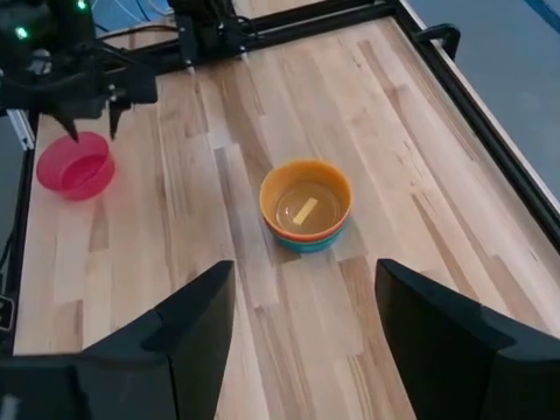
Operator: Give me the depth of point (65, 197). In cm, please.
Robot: 61.9 centimetres.
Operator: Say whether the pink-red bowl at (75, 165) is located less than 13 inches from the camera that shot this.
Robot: No.
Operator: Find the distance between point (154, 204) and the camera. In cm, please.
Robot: 59.8 centimetres.
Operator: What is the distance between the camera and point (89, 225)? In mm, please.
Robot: 589 millimetres.
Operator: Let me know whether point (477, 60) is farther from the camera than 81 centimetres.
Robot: Yes.
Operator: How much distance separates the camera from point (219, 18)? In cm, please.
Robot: 72.5 centimetres.
